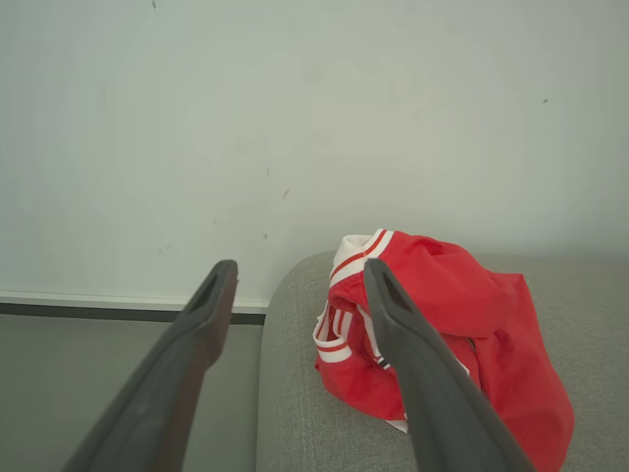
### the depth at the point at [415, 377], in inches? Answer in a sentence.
The point at [415, 377] sits about 2.7 in away.

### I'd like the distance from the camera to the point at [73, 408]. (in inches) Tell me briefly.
Somewhere near 20.1 in.

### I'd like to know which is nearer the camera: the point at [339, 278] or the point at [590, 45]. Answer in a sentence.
The point at [339, 278] is the nearer one.

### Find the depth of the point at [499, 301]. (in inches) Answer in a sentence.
Its depth is about 8.6 in.

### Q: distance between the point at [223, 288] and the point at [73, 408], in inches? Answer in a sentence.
It comes to 25.2 in.

